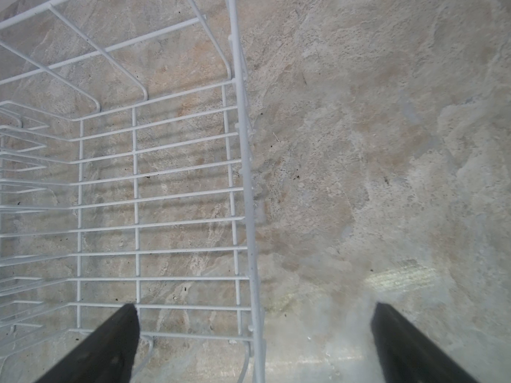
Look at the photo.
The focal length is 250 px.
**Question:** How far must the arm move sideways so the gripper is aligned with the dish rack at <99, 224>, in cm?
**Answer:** left: 19.3 cm

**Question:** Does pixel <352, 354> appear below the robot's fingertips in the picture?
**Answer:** yes

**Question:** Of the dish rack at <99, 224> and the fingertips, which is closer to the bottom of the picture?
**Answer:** the fingertips

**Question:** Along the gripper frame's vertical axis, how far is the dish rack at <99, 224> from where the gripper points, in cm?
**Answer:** down: 10.3 cm

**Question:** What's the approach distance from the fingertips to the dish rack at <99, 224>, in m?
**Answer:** 0.193 m

